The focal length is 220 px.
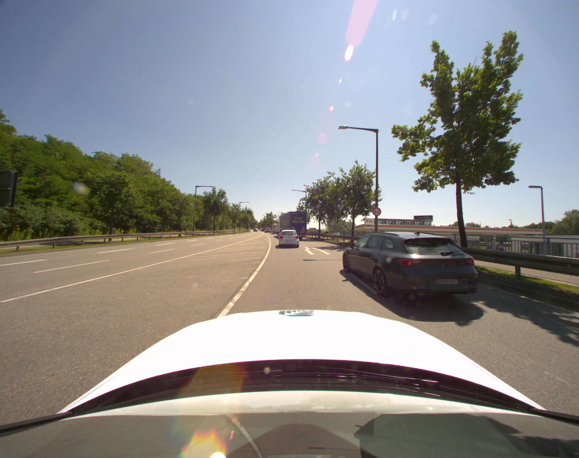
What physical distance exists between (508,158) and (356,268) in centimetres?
697

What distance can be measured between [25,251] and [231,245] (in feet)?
41.3

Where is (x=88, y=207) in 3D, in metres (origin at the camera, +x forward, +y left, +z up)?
(27.15, 25.68, 2.47)

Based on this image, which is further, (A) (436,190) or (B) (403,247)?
(A) (436,190)

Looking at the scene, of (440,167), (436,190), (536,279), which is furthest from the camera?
(436,190)

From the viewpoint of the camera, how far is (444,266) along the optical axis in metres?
3.91

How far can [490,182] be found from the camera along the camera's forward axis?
320 inches

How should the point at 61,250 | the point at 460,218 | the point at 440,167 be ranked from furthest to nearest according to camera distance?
the point at 61,250 → the point at 440,167 → the point at 460,218

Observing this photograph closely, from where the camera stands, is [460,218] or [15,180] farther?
[15,180]

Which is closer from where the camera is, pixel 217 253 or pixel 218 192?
pixel 217 253

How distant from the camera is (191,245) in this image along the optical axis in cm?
2052

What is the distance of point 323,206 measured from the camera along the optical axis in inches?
1204

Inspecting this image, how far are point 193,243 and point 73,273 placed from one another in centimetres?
1512

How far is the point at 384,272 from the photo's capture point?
4750mm

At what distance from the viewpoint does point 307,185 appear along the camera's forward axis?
32250 mm

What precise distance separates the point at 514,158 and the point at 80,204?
39.3 m

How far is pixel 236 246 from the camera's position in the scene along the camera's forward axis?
19.5 metres

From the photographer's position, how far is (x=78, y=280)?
20.9ft

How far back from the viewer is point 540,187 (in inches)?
641

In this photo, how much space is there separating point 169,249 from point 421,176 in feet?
57.3

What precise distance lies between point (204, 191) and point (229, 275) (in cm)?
4014

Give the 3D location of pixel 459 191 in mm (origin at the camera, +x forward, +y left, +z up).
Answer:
(8132, -6230, 1339)

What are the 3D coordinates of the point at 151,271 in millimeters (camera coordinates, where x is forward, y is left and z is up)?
(7920, 5192, -1574)
